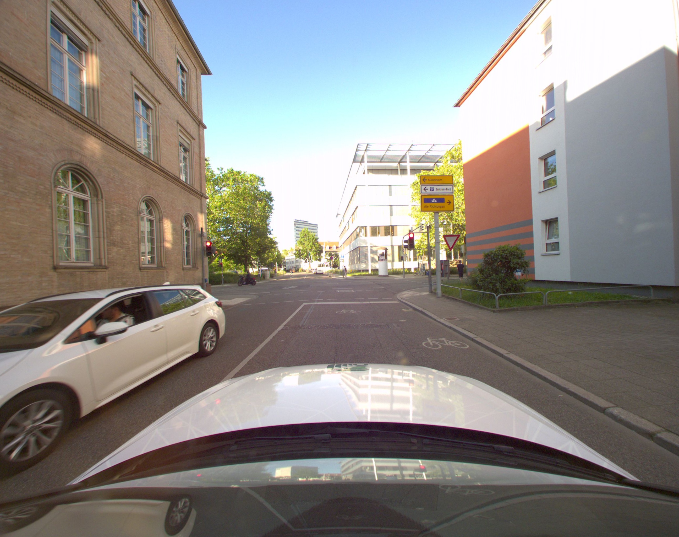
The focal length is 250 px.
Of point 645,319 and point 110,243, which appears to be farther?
point 110,243

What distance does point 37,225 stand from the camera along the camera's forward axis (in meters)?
5.99

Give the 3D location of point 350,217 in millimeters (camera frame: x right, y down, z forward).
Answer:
(1531, -11108, 57627)

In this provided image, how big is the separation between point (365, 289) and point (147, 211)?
12.2 meters

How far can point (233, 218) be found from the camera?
3015cm

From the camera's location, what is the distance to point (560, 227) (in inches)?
412

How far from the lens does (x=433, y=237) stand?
40.2 metres

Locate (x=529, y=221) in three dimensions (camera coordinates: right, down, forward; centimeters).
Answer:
(875, -210, 1201)

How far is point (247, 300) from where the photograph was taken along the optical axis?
14.3 m

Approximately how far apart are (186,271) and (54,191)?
6.66m

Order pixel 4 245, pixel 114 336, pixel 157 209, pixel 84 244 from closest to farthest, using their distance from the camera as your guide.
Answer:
pixel 114 336 < pixel 4 245 < pixel 84 244 < pixel 157 209

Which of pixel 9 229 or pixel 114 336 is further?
pixel 9 229

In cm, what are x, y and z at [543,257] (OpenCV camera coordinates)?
(891, -40, 1134)

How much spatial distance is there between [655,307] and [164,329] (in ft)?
37.6

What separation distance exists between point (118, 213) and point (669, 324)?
1477cm

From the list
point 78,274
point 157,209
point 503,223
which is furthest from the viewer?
point 503,223

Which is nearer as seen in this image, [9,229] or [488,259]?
[9,229]

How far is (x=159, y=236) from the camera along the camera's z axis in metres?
10.8

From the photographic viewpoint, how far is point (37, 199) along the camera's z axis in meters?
6.01

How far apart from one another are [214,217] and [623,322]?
107 feet

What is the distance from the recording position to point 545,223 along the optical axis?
11.4 m

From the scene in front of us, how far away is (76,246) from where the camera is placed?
725 centimetres

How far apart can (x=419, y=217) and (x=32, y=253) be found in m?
31.3
